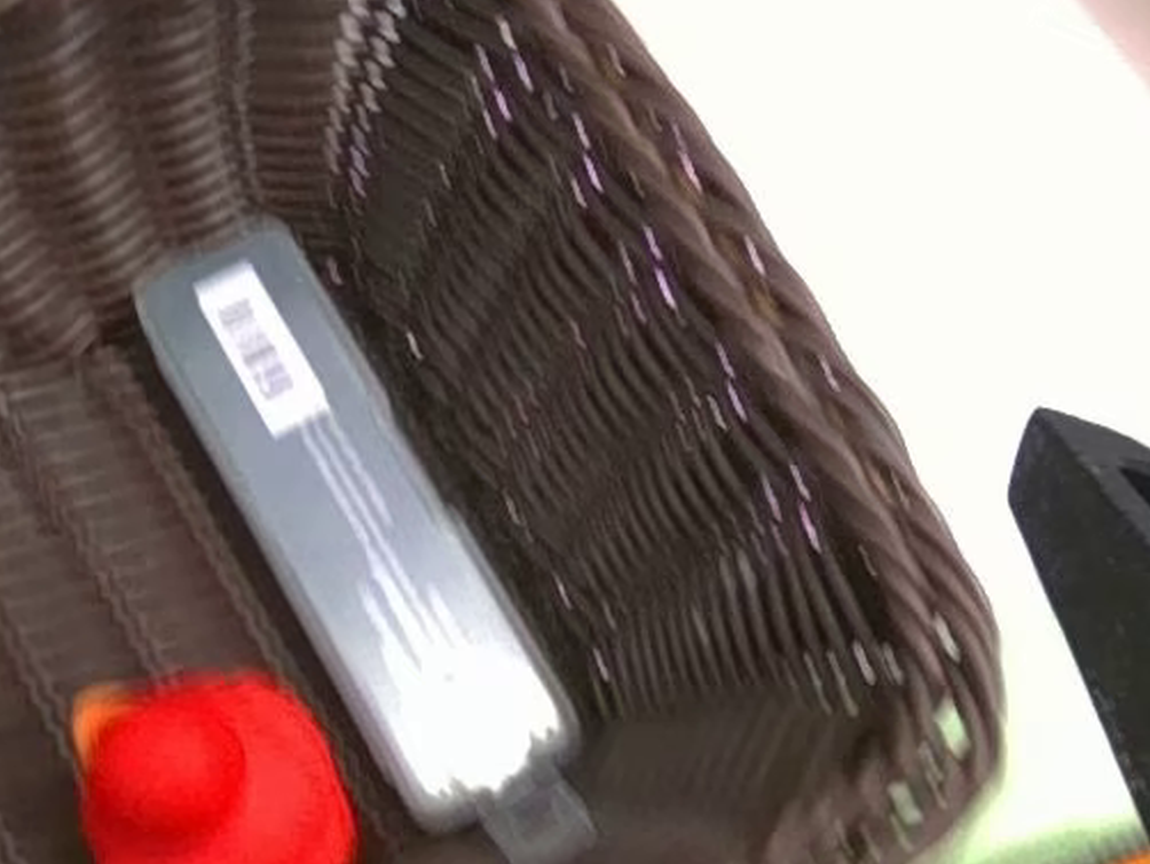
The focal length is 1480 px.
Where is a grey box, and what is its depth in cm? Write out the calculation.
Location: (372, 548)
Endpoints: (293, 605), (451, 513)
Size in pixels = sqrt((451 - 293)^2 + (605 - 513)^2) = 183 px
True size: about 3.6 cm
Distance = focal length * true size / size in pixels = 1480 * 3.6 / 183 = 29.1 cm
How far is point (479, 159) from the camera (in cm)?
27.2
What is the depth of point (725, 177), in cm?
23.5
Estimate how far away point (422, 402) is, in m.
0.32
